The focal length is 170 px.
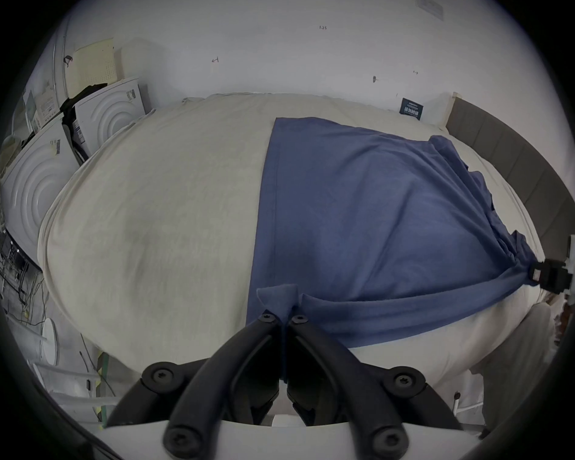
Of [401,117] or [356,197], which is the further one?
[401,117]

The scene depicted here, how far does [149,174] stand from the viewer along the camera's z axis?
9.26 inches

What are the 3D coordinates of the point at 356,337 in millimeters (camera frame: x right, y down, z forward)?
(54, 84, 112)

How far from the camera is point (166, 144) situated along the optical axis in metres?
0.310

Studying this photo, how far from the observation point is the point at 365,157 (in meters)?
0.262

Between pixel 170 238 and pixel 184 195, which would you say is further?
pixel 184 195

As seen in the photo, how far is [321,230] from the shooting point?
0.176m

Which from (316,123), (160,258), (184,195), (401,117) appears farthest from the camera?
(401,117)

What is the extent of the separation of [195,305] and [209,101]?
3.047 ft

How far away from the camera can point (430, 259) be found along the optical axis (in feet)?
0.489

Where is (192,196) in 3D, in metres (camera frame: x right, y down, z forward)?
(-0.123, -0.043, 0.200)

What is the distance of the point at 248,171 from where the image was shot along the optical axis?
0.759ft

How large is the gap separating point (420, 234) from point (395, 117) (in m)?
0.794

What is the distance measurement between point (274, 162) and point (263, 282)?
0.180 m

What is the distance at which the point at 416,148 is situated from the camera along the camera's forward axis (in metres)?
0.303

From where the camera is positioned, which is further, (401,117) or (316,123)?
(401,117)

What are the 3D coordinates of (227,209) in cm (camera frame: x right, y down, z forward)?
(-6.7, -2.3, 18.7)

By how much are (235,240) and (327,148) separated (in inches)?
8.79

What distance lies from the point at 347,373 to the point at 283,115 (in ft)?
1.689

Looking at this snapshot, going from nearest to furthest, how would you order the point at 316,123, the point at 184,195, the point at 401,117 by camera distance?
the point at 184,195 → the point at 316,123 → the point at 401,117

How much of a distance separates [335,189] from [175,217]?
202mm

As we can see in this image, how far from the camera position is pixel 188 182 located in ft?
0.714

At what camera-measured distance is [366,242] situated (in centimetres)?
16.5
